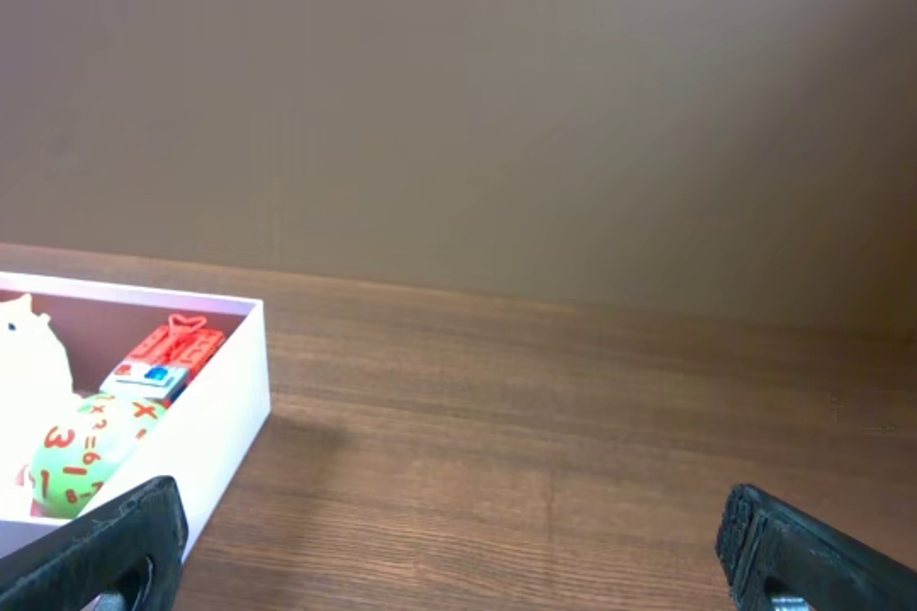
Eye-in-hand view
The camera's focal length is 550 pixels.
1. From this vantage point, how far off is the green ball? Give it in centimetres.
24.3
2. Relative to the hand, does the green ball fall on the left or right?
left
